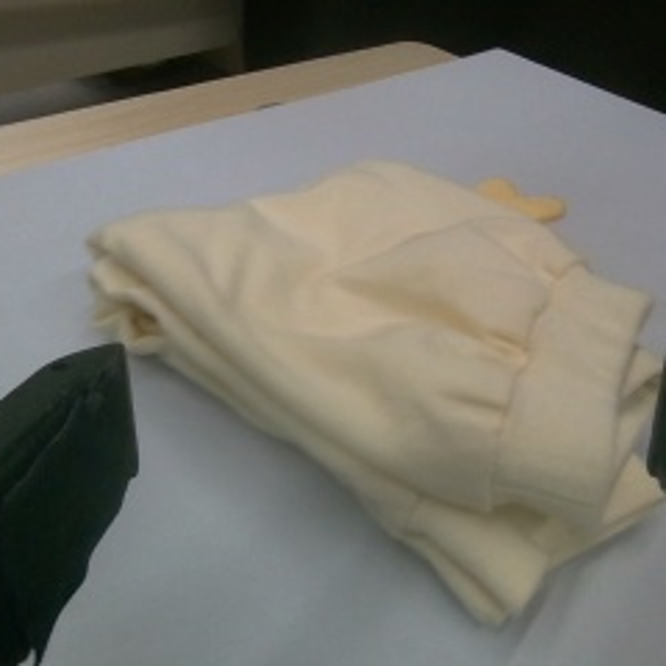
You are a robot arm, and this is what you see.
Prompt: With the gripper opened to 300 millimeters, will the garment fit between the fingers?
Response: Yes

